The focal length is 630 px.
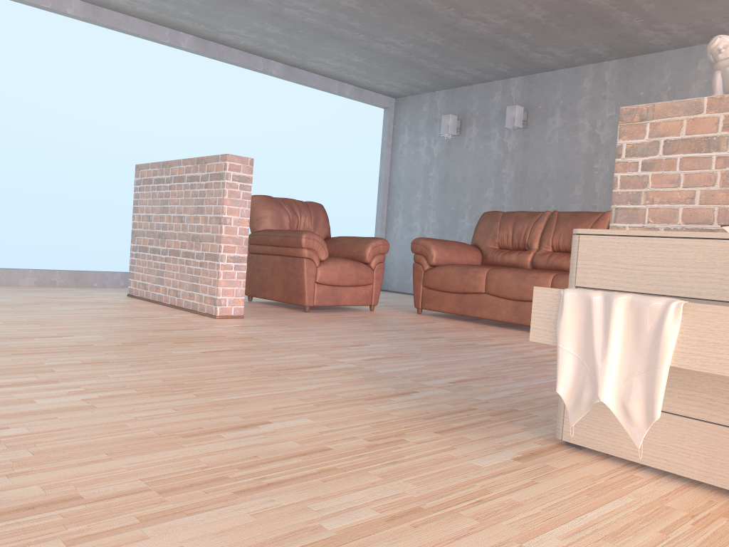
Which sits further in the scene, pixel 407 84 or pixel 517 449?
pixel 407 84

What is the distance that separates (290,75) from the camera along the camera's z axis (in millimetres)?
6967

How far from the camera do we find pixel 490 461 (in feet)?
5.25

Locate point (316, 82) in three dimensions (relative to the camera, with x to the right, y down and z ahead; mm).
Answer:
(-549, -2176, 7214)

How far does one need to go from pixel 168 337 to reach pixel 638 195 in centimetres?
225

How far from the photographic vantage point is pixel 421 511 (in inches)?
49.4

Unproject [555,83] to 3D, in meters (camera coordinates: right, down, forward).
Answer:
(1.94, -1.93, 6.41)

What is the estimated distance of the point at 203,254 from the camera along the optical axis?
4203mm

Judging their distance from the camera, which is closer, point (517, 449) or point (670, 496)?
point (670, 496)

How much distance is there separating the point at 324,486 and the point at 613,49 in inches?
216

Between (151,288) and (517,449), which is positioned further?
(151,288)

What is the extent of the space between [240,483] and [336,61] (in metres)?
5.97

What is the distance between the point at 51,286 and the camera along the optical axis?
542 centimetres

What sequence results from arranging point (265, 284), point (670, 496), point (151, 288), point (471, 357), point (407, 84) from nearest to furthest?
point (670, 496)
point (471, 357)
point (151, 288)
point (265, 284)
point (407, 84)

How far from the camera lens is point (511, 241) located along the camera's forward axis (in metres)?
5.53

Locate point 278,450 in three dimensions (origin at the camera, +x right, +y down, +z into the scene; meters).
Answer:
(-0.21, 0.44, 1.56)

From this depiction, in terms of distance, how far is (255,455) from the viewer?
59.6 inches

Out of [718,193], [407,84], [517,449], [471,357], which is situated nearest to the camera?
[517,449]

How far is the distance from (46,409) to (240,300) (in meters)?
2.41

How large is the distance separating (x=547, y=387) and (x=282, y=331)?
164cm

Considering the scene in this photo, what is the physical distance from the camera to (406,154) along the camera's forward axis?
7900 millimetres

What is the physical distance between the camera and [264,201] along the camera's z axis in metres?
5.36

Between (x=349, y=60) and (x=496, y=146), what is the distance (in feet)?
6.01
